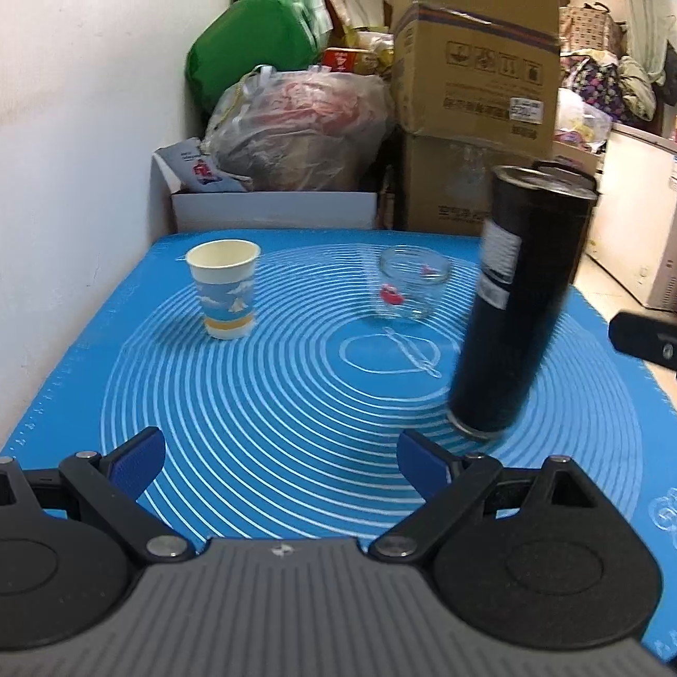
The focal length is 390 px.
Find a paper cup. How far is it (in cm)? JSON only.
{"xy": [223, 288], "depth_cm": 35.6}
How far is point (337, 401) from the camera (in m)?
0.319
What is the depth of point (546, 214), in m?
0.169
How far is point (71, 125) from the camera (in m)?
0.362
